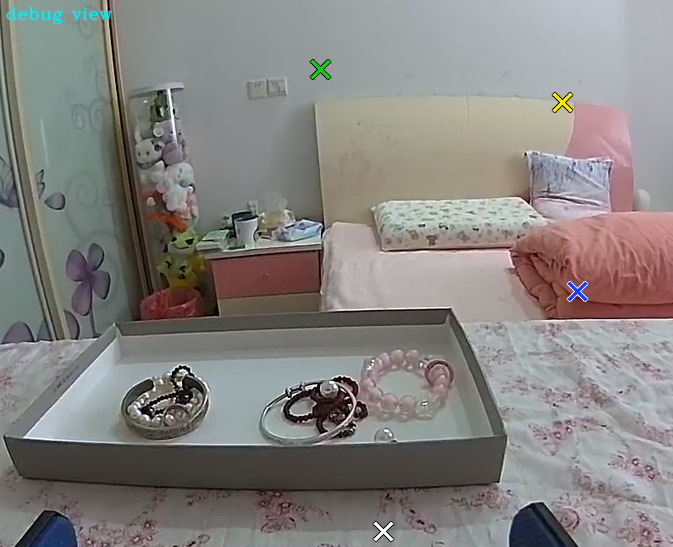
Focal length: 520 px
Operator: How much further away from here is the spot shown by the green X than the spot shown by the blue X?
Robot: approximately 41.9 in
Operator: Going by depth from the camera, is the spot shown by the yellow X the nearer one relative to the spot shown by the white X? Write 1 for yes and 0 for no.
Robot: 0
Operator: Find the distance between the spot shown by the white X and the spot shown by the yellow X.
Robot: approximately 93.8 in
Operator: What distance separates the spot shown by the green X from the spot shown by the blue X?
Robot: approximately 61.3 in
